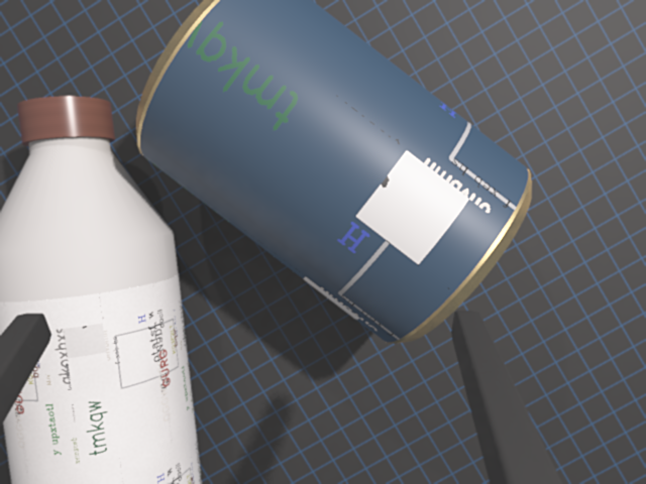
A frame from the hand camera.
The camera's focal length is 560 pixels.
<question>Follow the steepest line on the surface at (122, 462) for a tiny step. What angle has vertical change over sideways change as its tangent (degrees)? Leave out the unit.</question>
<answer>34</answer>
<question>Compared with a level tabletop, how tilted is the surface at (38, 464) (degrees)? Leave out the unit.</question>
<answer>15</answer>
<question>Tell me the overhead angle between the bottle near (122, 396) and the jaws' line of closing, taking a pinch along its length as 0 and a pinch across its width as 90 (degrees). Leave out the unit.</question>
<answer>85</answer>
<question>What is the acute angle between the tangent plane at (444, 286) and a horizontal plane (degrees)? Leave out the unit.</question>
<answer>16</answer>
